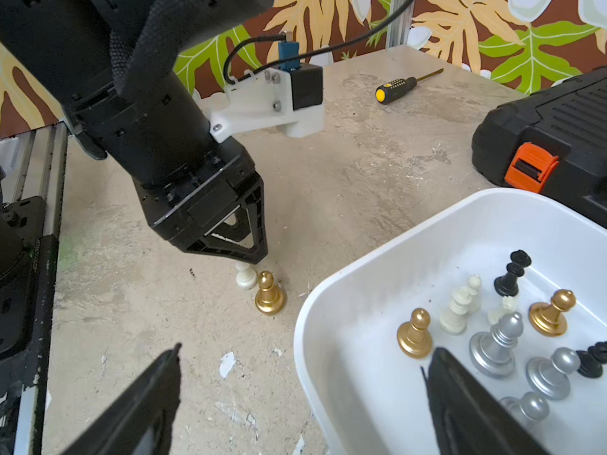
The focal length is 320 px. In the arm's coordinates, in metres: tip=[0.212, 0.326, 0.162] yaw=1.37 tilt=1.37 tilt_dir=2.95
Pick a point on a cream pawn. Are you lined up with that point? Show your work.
Cream pawn: at (245, 278)
Going straight down, the gripper lands: below the image
Error right in the image ≈ -0.059 m
Error up in the image ≈ 0.136 m
Image right, in the arm's axes = (cos(yaw), sin(yaw)) = (cos(1.37), sin(1.37)) = (0.199, 0.980)
Image up, in the arm's axes = (-sin(yaw), cos(yaw)) = (-0.980, 0.199)
Move = error right * image right + error up * image up = -0.059 * (0.199, 0.980) + 0.136 * (-0.980, 0.199) = (-0.145, -0.031) m
Target = tip + move = (0.212, 0.326) + (-0.145, -0.031) = (0.067, 0.295) m
Length of the move = sqrt((-0.145)^2 + (-0.031)^2) = 0.148 m
Lined up (within 0.02 m)? 0.148 >= 0.02, so no
